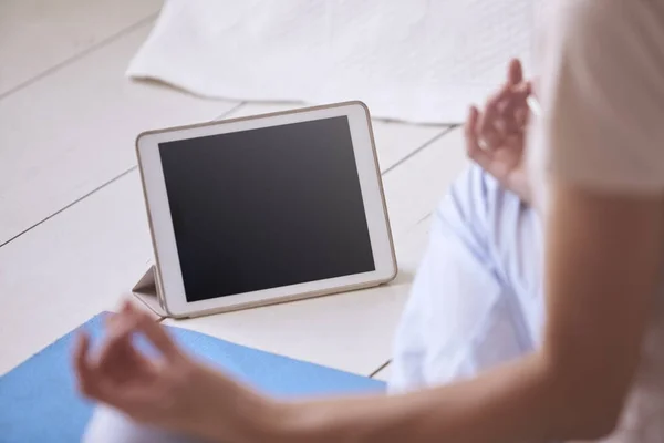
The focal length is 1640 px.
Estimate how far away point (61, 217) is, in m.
1.857
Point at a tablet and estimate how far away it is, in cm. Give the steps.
Pixel: (265, 208)
Edges: (149, 222), (382, 193)
Size in the image = √((382 - 149)² + (222 - 193)²) = 235 px
Actual size ≈ 23.5 cm
Depth = focal length · actual size / size in the image = 1640 · 23.5 / 235 = 164.0 cm
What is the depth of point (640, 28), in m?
1.051
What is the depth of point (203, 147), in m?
1.657
